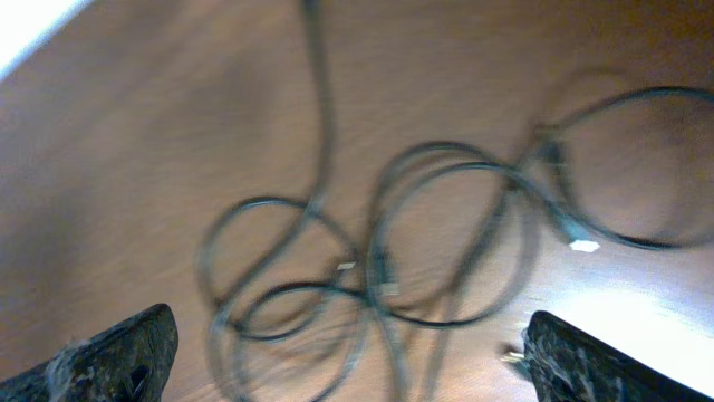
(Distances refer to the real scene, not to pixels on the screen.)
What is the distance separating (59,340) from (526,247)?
1.549 feet

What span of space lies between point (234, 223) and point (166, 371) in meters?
0.261

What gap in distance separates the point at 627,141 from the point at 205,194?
0.366 metres

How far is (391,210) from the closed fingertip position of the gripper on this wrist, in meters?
0.225

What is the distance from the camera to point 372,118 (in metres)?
0.318

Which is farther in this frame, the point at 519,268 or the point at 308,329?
the point at 308,329

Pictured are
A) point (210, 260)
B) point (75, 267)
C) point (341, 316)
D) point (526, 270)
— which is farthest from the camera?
point (75, 267)

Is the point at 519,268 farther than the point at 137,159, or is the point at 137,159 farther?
the point at 137,159

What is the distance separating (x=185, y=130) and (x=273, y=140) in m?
0.092

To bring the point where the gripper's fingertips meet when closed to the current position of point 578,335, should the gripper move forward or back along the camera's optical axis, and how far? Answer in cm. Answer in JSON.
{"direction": "back", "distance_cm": 1.7}

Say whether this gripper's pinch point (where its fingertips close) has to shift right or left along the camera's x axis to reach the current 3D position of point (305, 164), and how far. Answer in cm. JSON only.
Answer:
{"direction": "left", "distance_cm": 4.4}

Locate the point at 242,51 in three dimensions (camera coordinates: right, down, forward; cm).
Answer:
(-10.5, -13.9, 34.0)

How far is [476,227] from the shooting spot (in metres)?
0.303

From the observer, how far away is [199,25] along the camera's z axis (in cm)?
34.8

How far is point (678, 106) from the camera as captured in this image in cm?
27.6

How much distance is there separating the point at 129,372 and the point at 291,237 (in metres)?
0.257

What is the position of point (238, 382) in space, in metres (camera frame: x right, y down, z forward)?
(-0.110, 0.174, 0.342)

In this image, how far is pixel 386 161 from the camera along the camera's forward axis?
31.6 cm

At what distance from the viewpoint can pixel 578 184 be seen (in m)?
0.289

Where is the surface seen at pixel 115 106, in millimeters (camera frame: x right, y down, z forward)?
(-242, -94, 365)

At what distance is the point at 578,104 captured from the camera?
0.947 feet

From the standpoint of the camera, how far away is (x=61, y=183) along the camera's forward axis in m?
0.377

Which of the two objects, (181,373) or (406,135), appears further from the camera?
(181,373)

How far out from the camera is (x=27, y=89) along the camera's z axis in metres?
0.384

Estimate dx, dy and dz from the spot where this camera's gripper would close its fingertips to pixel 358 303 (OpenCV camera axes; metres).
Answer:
(0.004, 0.057, 0.226)

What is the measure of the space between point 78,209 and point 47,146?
7.7cm

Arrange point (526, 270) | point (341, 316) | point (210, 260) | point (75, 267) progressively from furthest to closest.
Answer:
1. point (75, 267)
2. point (210, 260)
3. point (341, 316)
4. point (526, 270)
